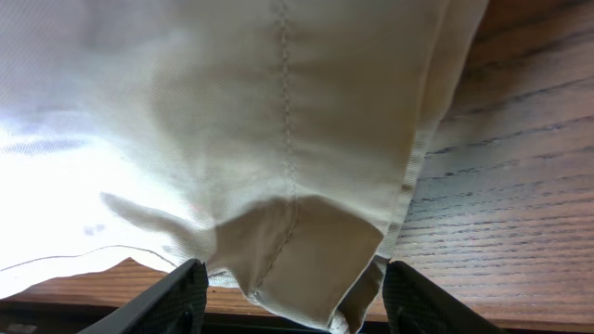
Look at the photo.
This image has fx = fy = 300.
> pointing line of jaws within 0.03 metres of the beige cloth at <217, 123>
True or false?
false
